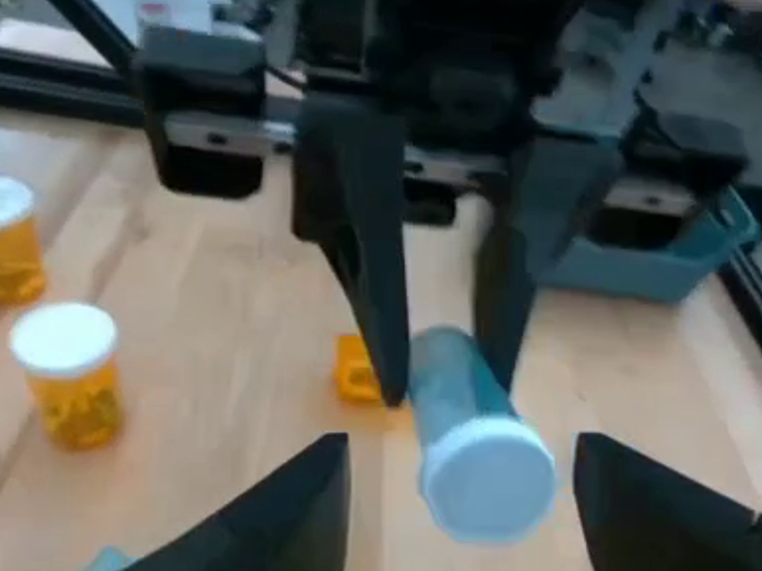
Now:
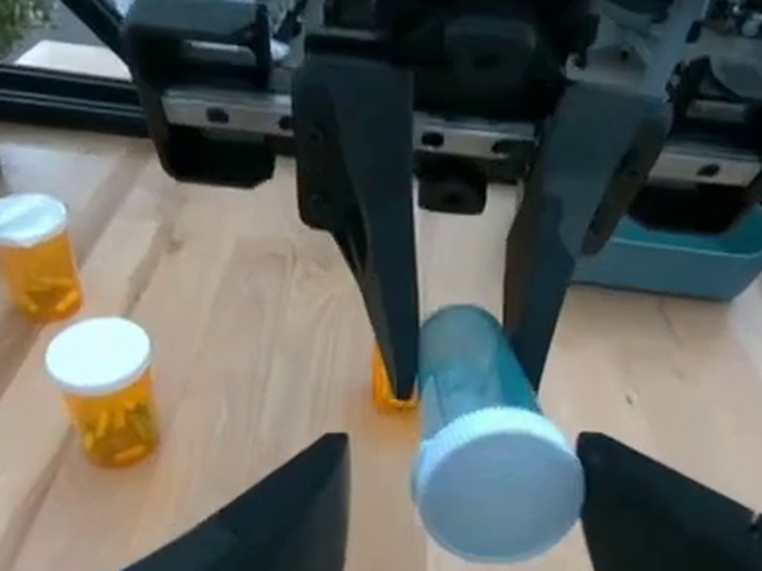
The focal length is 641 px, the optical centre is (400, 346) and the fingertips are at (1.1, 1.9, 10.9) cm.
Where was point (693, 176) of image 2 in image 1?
[639, 204]
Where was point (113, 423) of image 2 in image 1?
[78, 407]
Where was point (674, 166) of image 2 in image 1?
[624, 194]
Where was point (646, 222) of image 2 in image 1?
[598, 240]
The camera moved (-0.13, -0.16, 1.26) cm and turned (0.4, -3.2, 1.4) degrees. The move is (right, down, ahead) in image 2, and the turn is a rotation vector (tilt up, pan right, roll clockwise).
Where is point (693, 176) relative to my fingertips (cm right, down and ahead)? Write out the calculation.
Same point in image 1: (639, 204)
Lens distortion: too large to triangulate
Depth by eye ~ 18.6 cm
Right of the camera = (x - centre x) * depth / focal length = (693 - 400) * 18.6 / 641 = 8.5 cm
Down from the camera = (y - centre y) * depth / focal length = (176 - 346) * 18.6 / 641 = -4.9 cm
From the fingertips = (right, down, depth) - fingertips = (8.5, -4.9, 18.6) - (1.1, 1.9, 10.9) = (7.4, -6.8, 7.7) cm
If I closed now, would that point be between the fingertips? no
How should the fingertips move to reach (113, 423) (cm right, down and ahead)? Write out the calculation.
Same point in image 1: (78, 407)
Lens distortion: small, but the point shifts too little to triangulate reliably
Depth by eye ~ 30.4 cm
Right of the camera = (x - centre x) * depth / focal length = (113 - 400) * 30.4 / 641 = -13.6 cm
Down from the camera = (y - centre y) * depth / focal length = (423 - 346) * 30.4 / 641 = 3.7 cm
From the fingertips = (right, down, depth) - fingertips = (-13.6, 3.7, 30.4) - (1.1, 1.9, 10.9) = (-14.7, 1.8, 19.5) cm
If I closed now, would that point be between the fingertips? no
